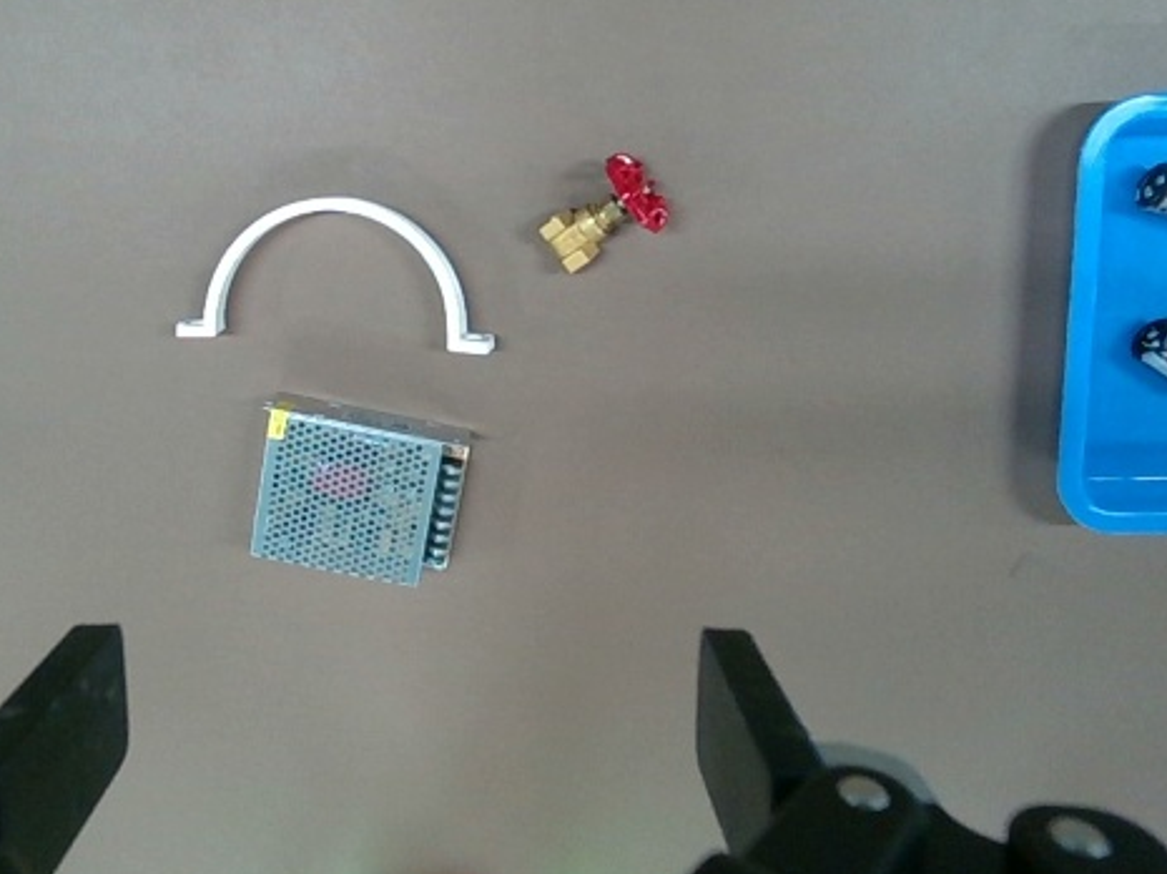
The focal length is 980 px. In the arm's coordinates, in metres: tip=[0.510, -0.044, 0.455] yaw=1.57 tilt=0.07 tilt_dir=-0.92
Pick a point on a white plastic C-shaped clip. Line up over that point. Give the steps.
White plastic C-shaped clip: at (468, 342)
Going straight down, the gripper lands at: (498, 317)
Gap right in the picture: about -0.018 m
Gap up in the picture: about -0.012 m
Picture right, in the arm's axes = (cos(yaw), sin(yaw)) = (cos(1.57), sin(1.57)) = (0.001, 1.000)
Picture up, in the arm's axes = (-sin(yaw), cos(yaw)) = (-1.000, 0.001)
Move = gap right * picture right + gap up * picture up = -0.018 * (0.001, 1.000) + (-0.012) * (-1.000, 0.001) = (0.012, -0.018) m
Goal = tip + move = (0.510, -0.044) + (0.012, -0.018) = (0.522, -0.062) m
Length of the move = sqrt(0.012^2 + (-0.018)^2) = 0.022 m
Lined up before moving (within 0.02 m)? 0.022 >= 0.02, so no
